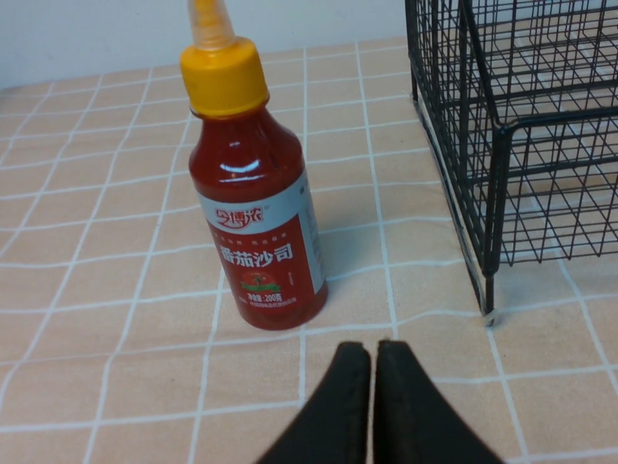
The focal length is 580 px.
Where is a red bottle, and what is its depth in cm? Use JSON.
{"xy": [247, 171], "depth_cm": 24.4}
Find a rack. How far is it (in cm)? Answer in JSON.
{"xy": [553, 73], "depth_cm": 46.8}
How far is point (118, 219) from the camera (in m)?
0.392
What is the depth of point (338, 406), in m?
0.088
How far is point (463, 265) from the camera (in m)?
0.329
